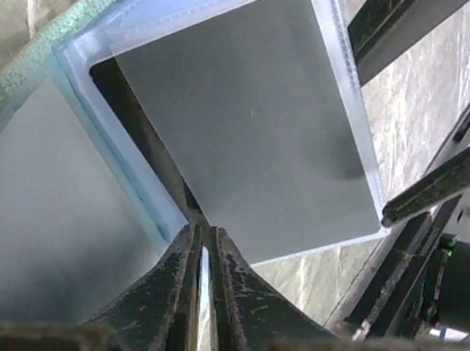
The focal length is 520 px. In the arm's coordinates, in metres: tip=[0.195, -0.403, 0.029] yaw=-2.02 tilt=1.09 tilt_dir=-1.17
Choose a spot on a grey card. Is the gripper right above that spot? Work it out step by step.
Grey card: pixel (244, 120)
Where the gripper would land: (166, 230)
Error right in the image ≈ -0.007 m, ignoring height (the point only appears right of the landing spot because of the viewpoint)
Error up in the image ≈ 0.035 m
Image right, in the arm's axes = (cos(yaw), sin(yaw)) = (cos(-2.02), sin(-2.02)) = (-0.434, -0.901)
Image up, in the arm's axes = (-sin(yaw), cos(yaw)) = (0.901, -0.434)
Move = error right · image right + error up · image up = -0.007 · (-0.434, -0.901) + 0.035 · (0.901, -0.434) = (0.035, -0.009) m
New position = tip + move = (0.195, -0.403) + (0.035, -0.009) = (0.230, -0.412) m
Distance to move = √(0.035² + (-0.009)²) = 0.036 m
Lined up (within 0.02 m)? 0.036 ≥ 0.02, so no
